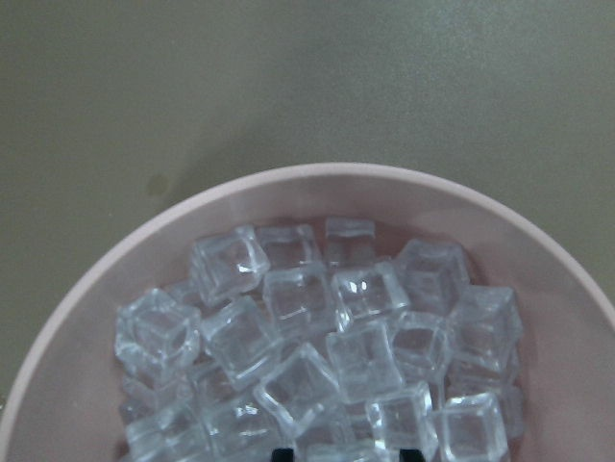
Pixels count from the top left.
how far away is the spot at pixel [445, 267] from the camera in this shot
[A] 639 mm
[B] 169 mm
[C] 264 mm
[D] 410 mm
B
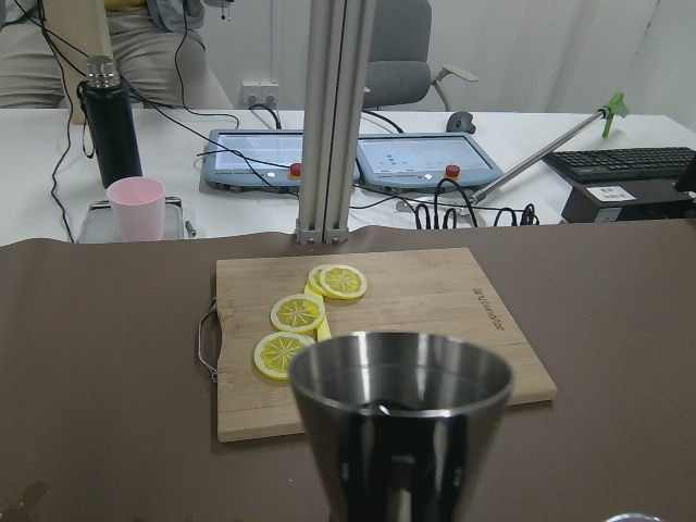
how far away is the spot at pixel [549, 138] from the camera in this shot
[A] 1318 mm
[B] 911 mm
A
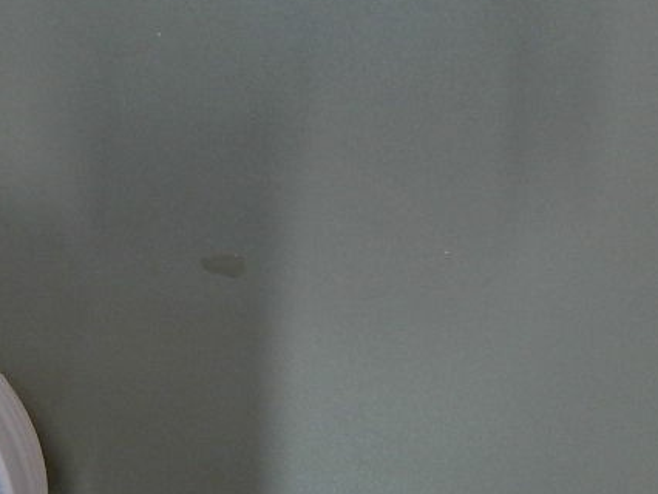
how far away is the spot at pixel [223, 456] from the camera in this shot
[A] 354 mm
[B] 164 mm
A
